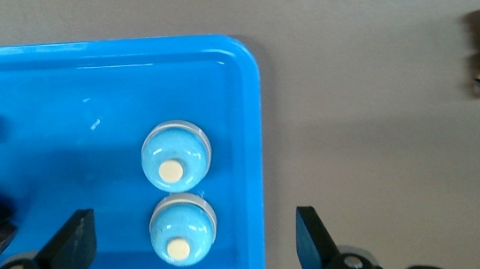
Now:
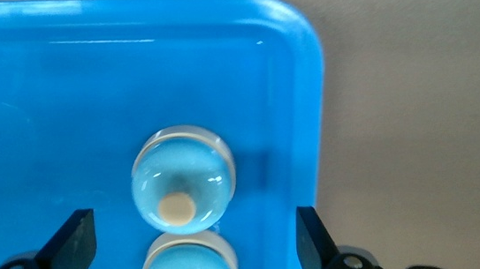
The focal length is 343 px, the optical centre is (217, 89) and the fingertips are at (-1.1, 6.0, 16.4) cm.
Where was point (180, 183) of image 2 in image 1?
[173, 155]
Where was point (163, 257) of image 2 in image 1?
[164, 212]
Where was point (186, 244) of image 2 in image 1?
[179, 203]
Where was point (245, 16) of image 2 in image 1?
[210, 47]
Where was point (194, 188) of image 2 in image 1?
[182, 159]
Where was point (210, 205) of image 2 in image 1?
[193, 171]
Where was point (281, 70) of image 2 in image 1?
[236, 81]
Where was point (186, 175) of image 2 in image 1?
[177, 151]
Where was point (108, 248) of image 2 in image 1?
[125, 210]
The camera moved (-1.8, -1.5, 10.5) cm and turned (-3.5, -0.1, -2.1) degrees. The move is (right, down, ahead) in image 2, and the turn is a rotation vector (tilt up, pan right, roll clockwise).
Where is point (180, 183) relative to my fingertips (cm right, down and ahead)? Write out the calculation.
In image 1: (173, 155)
Lens distortion: small
With the camera's turn undone = (173, 155) rotated by (3.5, 0.1, 2.1) degrees = (172, 132)
Parallax in y = 132 − 183 = -51 px
Pixels from centre = 132 − 89 = 43 px
Depth = (focal length × move down − pixels from centre × move ahead) / parallax = (343 × (-1.5) − 43 × 10.5) / (-51) = (-514.5 − 451.5) / (-51) = -966 / (-51) = 18.9 cm
Right of the camera = (x − centre x) × depth / focal length = (180 − 217) × 18.9 / 343 = -2.0 cm
Down from the camera = (y − centre y) × depth / focal length = (183 − 89) × 18.9 / 343 = 5.2 cm
Offset = (right, down, depth) − fingertips = (-2.0, 5.2, 18.9) − (-1.1, 6.0, 16.4) = (-0.9, -0.8, 2.5) cm
Between the fingers? no
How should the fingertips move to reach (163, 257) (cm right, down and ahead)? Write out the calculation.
In image 1: (164, 212)
Lens distortion: small
With the camera's turn undone = (164, 212) rotated by (3.5, 0.1, 2.1) degrees = (162, 187)
Parallax in y = 187 − 257 = -70 px
Pixels from centre = 187 − 89 = 98 px
Depth = (focal length × move down − pixels from centre × move ahead) / parallax = (343 × (-1.5) − 98 × 10.5) / (-70) = (-514.5 − 1029) / (-70) = -1543.5 / (-70) = 22.1 cm
Right of the camera = (x − centre x) × depth / focal length = (163 − 217) × 22.1 / 343 = -3.5 cm
Down from the camera = (y − centre y) × depth / focal length = (257 − 89) × 22.1 / 343 = 10.8 cm
Offset = (right, down, depth) − fingertips = (-3.5, 10.8, 22.1) − (-1.1, 6.0, 16.4) = (-2.4, 4.8, 5.7) cm
Between the fingers? no
